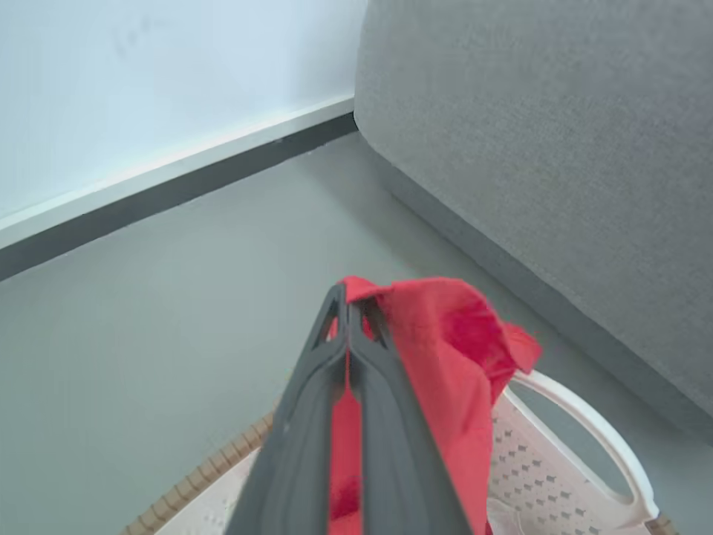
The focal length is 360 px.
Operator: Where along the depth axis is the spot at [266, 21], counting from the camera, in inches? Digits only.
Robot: 16.1
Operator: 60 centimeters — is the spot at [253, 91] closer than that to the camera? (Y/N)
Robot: Y
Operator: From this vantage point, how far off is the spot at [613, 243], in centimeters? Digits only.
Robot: 27.2
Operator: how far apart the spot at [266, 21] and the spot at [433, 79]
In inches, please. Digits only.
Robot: 8.7
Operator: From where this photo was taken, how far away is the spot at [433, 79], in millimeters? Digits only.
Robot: 327
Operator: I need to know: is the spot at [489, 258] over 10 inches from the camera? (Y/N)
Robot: Y
